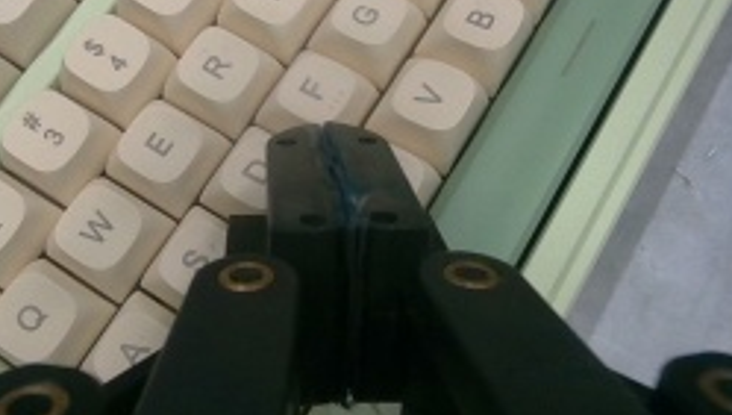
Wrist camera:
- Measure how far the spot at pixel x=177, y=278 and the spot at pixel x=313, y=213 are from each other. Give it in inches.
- 1.4 inches
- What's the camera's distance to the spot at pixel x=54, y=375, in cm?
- 6.1 centimeters
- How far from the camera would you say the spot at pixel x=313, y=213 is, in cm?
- 8.4 centimeters
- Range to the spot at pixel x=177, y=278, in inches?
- 4.1 inches
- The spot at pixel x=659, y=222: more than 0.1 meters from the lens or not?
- yes
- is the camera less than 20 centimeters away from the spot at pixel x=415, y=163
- yes
